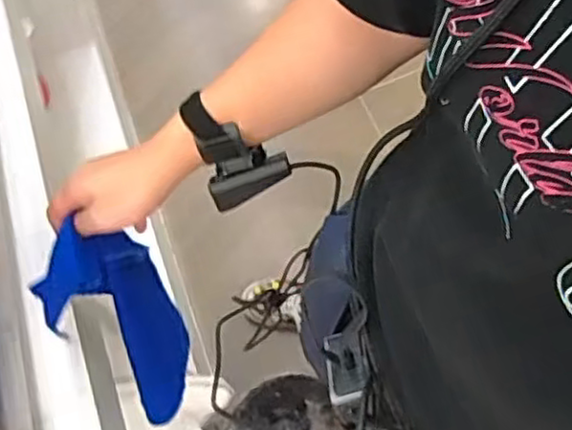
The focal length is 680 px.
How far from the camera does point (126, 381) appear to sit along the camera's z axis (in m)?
0.977

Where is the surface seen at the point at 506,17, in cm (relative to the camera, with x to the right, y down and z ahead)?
(8.0, -7.2, 23.2)

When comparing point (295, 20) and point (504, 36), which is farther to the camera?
point (295, 20)

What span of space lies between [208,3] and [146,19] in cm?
19.5

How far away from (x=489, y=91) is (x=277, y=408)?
110.0 centimetres

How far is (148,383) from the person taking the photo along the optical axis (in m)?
0.759

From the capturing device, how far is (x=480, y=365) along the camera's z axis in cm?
34.2

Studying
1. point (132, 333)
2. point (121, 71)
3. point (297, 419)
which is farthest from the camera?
point (121, 71)

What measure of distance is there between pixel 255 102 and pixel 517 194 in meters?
0.284

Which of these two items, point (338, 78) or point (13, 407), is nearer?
point (338, 78)

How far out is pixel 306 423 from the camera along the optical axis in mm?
1278

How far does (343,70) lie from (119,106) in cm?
122.0

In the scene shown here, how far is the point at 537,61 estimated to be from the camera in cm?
22.3

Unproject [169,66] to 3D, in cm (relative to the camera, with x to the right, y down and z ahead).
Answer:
(-30.5, -39.6, 178.5)

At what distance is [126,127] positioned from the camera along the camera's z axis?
1.621 meters

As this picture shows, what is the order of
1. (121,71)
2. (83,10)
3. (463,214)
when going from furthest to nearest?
1. (121,71)
2. (83,10)
3. (463,214)

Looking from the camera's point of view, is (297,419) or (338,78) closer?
(338,78)

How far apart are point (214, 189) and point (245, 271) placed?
92.8 cm

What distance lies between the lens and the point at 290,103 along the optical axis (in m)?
0.506

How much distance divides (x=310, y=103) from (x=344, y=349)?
0.584ft

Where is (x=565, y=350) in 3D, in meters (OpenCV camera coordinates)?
(0.116, 0.055, 0.283)

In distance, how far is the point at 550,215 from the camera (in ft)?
0.809

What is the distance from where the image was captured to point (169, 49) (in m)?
1.788
